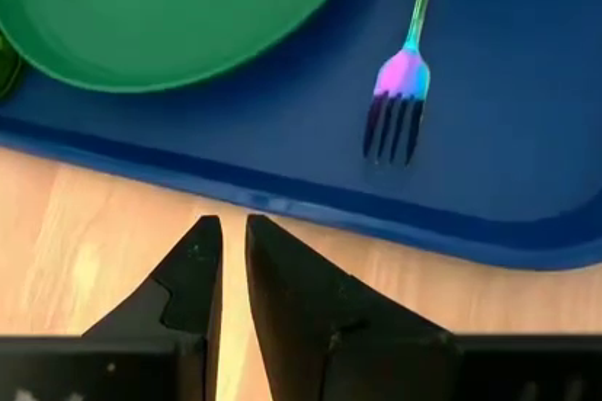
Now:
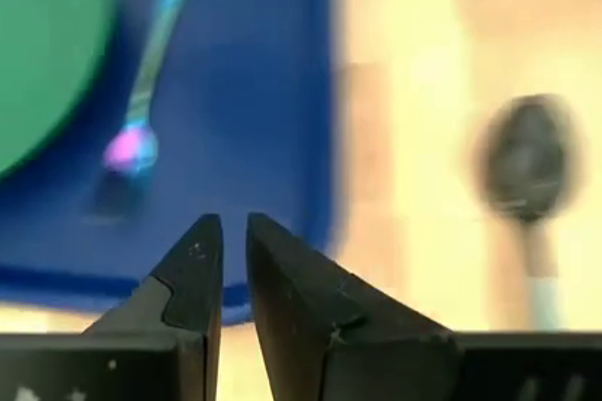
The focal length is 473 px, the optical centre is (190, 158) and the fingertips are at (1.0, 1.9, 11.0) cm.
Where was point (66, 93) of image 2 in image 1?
out of view
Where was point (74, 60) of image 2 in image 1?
out of view
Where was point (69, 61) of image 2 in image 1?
out of view
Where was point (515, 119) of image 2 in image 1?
out of view
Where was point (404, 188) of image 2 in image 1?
out of view
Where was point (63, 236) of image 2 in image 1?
[305, 142]
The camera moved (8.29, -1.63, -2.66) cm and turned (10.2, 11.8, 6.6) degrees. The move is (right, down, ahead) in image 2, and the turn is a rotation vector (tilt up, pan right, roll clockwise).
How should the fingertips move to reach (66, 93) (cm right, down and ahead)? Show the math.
In image 1: out of view, so can't triangulate
Depth ≈ 30.0 cm
Right of the camera = (x − centre x) × depth ÷ focal length = (66 − 190) × 30.0 ÷ 473 = -7.9 cm
Down from the camera = (y − centre y) × depth ÷ focal length = (93 − 158) × 30.0 ÷ 473 = -4.1 cm
From the fingertips = (right, down, depth) − fingertips = (-7.9, -4.1, 30.0) − (1.0, 1.9, 11.0) = (-8.9, -6.0, 19.0) cm
If I closed now, would that point be between the fingertips? no
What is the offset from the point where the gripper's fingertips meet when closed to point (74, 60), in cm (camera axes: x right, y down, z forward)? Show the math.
In image 1: out of view, so can't triangulate
Depth ≈ 30.4 cm
Right of the camera = (x − centre x) × depth ÷ focal length = (74 − 190) × 30.4 ÷ 473 = -7.5 cm
Down from the camera = (y − centre y) × depth ÷ focal length = (60 − 158) × 30.4 ÷ 473 = -6.3 cm
From the fingertips = (right, down, depth) − fingertips = (-7.5, -6.3, 30.4) − (1.0, 1.9, 11.0) = (-8.5, -8.2, 19.4) cm
If I closed now, would that point be between the fingertips? no
